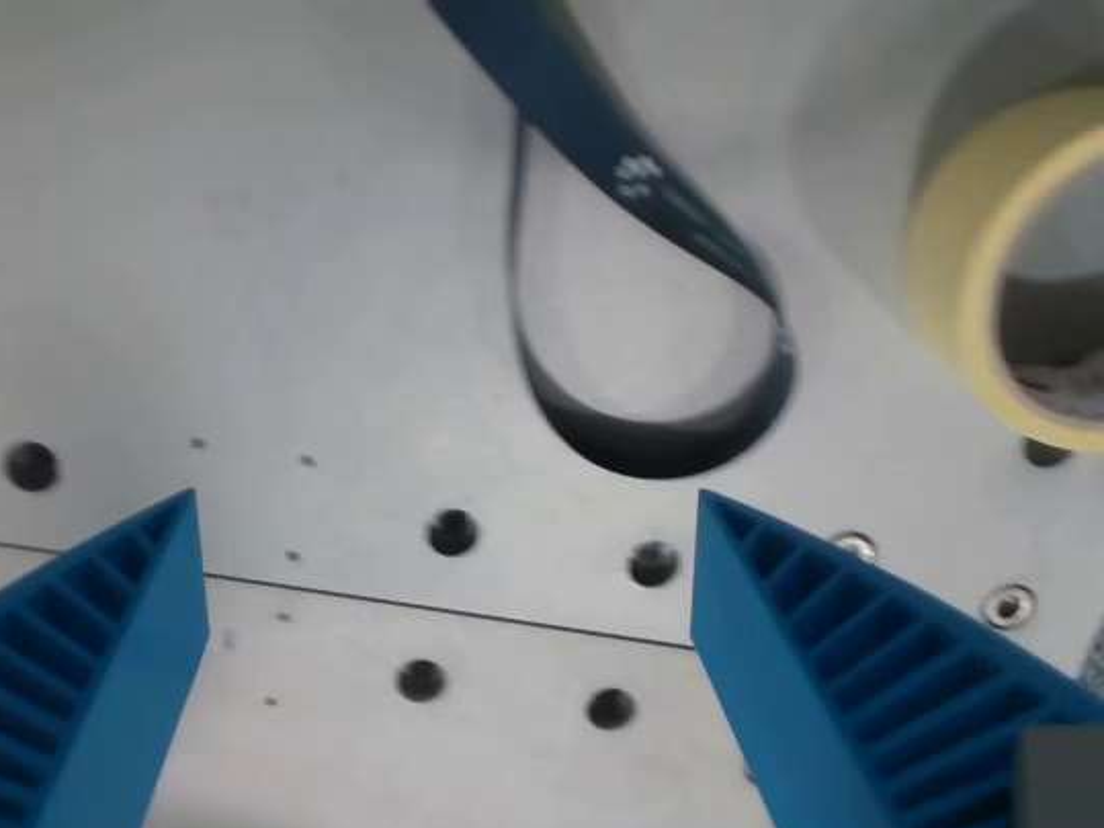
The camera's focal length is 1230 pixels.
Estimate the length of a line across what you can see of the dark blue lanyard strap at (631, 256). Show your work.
Real size ≈ 13.6 cm
Endpoints: (581, 57), (687, 474)
Size in pixels = √((687 - 581)² + (474 - 57)²) = 430 px
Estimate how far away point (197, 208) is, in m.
0.376
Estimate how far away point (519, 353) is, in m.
0.397
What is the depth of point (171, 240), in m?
0.380
